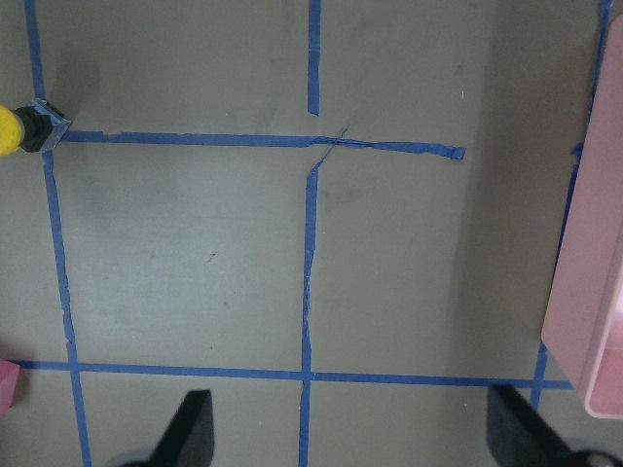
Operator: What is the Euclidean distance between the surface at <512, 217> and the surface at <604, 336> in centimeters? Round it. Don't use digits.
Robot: thirteen centimetres
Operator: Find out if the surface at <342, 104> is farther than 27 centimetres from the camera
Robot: yes
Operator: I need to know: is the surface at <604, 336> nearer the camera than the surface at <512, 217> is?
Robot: yes
